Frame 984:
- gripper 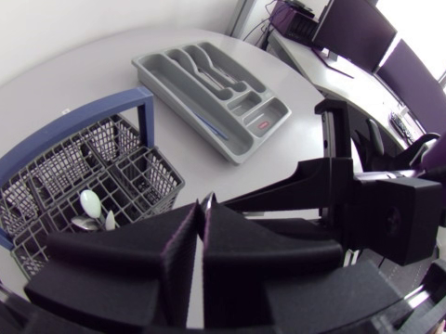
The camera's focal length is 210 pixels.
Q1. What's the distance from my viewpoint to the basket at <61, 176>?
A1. approximately 188 mm

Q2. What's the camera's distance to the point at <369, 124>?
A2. approximately 897 mm

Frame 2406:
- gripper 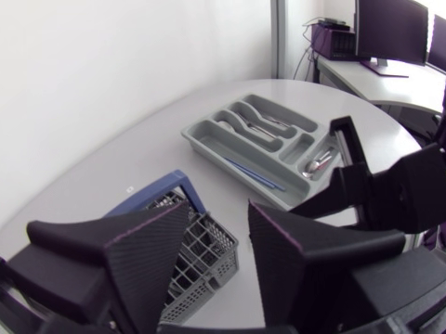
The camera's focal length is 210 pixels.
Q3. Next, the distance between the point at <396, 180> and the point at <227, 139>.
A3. approximately 457 mm

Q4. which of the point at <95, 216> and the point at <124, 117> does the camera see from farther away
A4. the point at <124, 117>

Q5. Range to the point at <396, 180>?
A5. approximately 104 mm

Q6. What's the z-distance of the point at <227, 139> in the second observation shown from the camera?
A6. approximately 542 mm

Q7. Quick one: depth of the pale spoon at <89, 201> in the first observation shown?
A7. approximately 165 mm

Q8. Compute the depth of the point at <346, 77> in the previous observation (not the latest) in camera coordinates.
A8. approximately 1126 mm

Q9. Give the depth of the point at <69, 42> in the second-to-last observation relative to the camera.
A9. approximately 443 mm

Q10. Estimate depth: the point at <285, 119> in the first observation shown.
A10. approximately 535 mm

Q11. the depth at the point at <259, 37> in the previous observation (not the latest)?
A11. approximately 1344 mm

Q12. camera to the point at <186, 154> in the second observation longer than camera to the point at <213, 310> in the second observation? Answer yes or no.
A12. yes

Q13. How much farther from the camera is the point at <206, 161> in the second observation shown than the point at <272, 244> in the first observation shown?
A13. 488 mm

